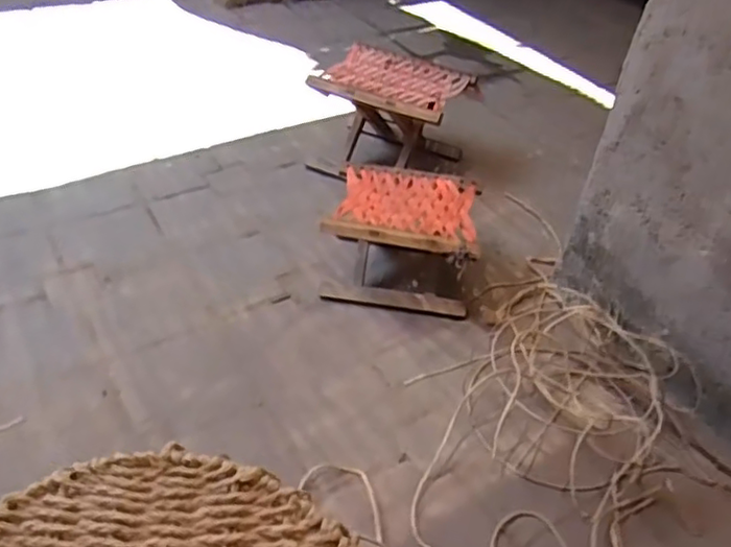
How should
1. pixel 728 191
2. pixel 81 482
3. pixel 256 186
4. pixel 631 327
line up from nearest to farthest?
1. pixel 81 482
2. pixel 728 191
3. pixel 631 327
4. pixel 256 186

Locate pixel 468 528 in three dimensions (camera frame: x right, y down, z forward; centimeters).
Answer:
(14.8, 36.8, 96.4)

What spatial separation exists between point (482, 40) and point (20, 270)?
1882 mm

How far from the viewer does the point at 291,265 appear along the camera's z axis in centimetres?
136.7

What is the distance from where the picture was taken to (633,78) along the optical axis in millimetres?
1069

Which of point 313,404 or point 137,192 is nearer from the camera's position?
point 313,404

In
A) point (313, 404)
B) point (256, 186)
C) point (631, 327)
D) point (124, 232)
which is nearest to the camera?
point (313, 404)

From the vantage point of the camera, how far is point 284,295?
51.93 inches

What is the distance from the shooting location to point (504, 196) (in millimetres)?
1636

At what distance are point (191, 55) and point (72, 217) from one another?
3.386ft

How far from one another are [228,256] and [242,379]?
326 millimetres

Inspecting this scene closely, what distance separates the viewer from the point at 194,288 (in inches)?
51.42

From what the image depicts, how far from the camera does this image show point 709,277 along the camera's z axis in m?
1.066

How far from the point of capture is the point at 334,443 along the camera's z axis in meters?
1.059

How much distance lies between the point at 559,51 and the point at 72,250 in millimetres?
1921

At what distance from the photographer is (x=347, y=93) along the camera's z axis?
1.494m

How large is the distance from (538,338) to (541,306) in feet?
0.321

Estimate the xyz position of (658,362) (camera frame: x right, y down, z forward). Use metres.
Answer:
(0.516, 0.157, 1.177)

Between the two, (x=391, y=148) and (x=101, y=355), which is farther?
(x=391, y=148)

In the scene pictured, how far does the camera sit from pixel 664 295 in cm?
115.3

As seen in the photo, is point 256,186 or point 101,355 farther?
point 256,186

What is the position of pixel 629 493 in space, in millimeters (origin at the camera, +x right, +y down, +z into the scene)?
(405, 338, 1027)

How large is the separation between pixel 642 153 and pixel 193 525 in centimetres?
97.2
